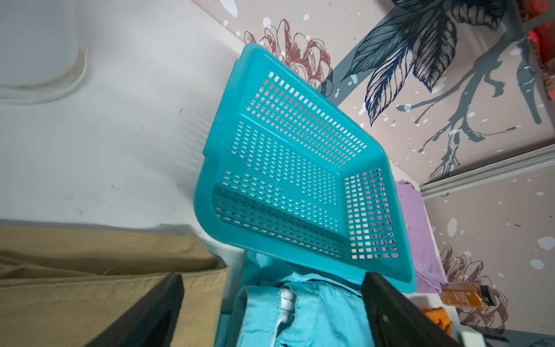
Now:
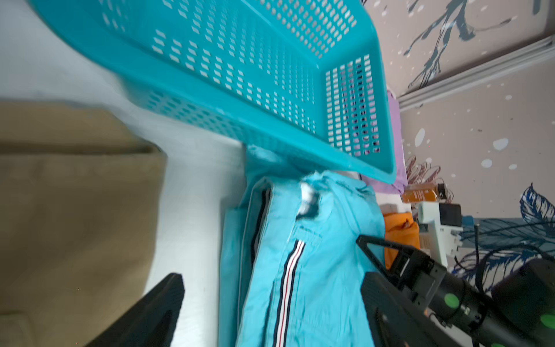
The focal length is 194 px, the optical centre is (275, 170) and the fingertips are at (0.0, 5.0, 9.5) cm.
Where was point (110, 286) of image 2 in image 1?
out of view
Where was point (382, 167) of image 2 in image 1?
[401, 275]
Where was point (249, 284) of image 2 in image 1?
out of view
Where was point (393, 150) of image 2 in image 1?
[411, 257]
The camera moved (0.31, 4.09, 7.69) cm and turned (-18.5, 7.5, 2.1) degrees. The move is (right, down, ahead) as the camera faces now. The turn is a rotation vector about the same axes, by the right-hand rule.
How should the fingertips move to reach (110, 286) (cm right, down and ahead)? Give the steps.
In image 1: out of view, so can't triangulate
Depth: about 11.9 cm
Right of the camera: about -10.1 cm
Down from the camera: about 6.7 cm
From the fingertips = (right, down, depth) - fingertips = (-10.1, 6.7, 11.9) - (0.0, 5.0, 9.5) = (-10.1, 1.7, 2.4) cm
Between the fingers? no
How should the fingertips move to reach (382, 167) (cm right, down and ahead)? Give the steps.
In image 1: (401, 275)
Lens distortion: small, but non-square pixels can throw off triangulation
Depth: about 26.5 cm
Right of the camera = (x - centre x) * depth / focal length = (382 - 275) * 26.5 / 194 = 14.6 cm
Down from the camera = (y - centre y) * depth / focal length = (167 - 170) * 26.5 / 194 = -0.4 cm
From the fingertips = (right, down, depth) - fingertips = (14.6, -0.4, 26.5) - (0.0, 5.0, 9.5) = (14.6, -5.4, 17.0) cm
Between the fingers? no
